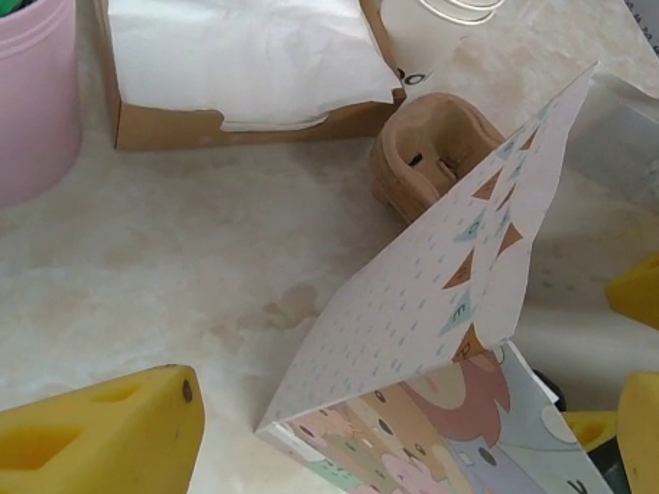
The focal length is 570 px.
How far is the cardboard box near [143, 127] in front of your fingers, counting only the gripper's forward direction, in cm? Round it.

27 centimetres.

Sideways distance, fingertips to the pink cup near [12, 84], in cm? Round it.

Left: 18 centimetres.

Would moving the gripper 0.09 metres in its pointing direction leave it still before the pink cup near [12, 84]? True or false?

True.

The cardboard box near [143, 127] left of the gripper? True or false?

True.

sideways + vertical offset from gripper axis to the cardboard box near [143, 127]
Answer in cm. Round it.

Left: 17 centimetres and down: 5 centimetres.

